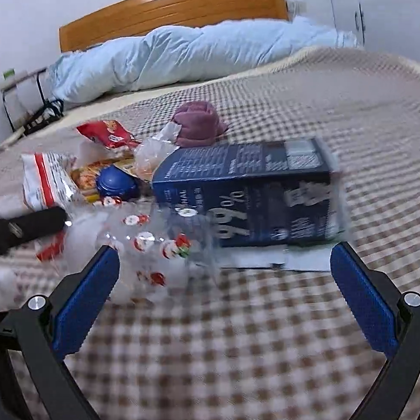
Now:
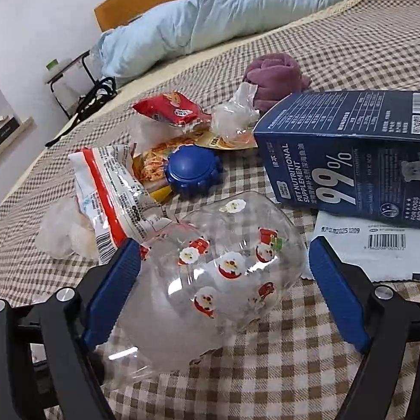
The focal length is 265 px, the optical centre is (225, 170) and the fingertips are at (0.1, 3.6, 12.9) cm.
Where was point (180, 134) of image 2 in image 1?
[112, 157]
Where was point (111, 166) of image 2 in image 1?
[56, 169]
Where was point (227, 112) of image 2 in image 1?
[151, 145]
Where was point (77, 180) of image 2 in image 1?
[25, 177]
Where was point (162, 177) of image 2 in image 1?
[93, 187]
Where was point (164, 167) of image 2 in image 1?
[95, 180]
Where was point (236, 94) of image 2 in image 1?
[163, 131]
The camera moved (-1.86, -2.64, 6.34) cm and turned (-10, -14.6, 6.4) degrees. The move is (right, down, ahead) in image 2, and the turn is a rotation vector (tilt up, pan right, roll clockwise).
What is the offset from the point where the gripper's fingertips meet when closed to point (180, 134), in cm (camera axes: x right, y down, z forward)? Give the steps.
Same point in image 1: (112, 157)
Lens distortion: small
With the camera's turn undone = (112, 157) rotated by (10, 14.6, -6.4) degrees = (181, 121)
Shift in y = 121 - 134 = -13 px
Pixels from centre = 121 - 170 = -49 px
Depth = (focal length × move down - pixels from centre × move ahead) / shift = (265 × (-2.64) - (-49) × 6.34) / (-13) = (-699.6 - (-310.66)) / (-13) = -388.94 / (-13) = 29.9 cm
Right of the camera = (x - centre x) × depth / focal length = (180 - 225) × 29.9 / 265 = -5.1 cm
Down from the camera = (y - centre y) × depth / focal length = (134 - 170) × 29.9 / 265 = -4.1 cm
From the fingertips = (right, down, depth) - fingertips = (-5.1, -4.1, 29.9) - (0.1, 3.6, 12.9) = (-5.2, -7.7, 17.0) cm
Would the fingertips close on that exact spot? no
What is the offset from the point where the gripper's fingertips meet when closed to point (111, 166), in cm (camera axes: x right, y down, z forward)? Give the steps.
Same point in image 1: (56, 169)
Lens distortion: too large to triangulate
Depth ≈ 21.1 cm
Right of the camera ≈ -9.7 cm
Down from the camera ≈ -0.3 cm
From the fingertips = (right, down, depth) - fingertips = (-9.7, -0.3, 21.1) - (0.1, 3.6, 12.9) = (-9.8, -3.9, 8.2) cm
Would the fingertips close on that exact spot? no
